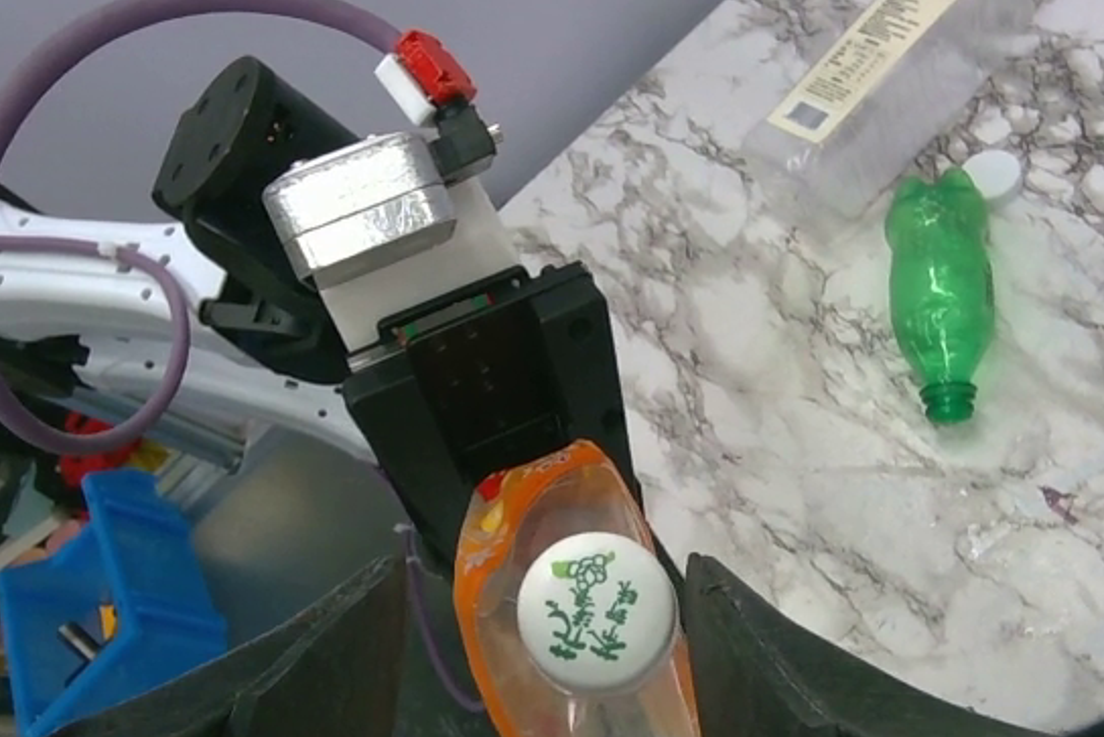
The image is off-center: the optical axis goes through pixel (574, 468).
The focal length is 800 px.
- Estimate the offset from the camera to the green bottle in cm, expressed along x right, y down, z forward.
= (22.4, -15.1, 48.8)
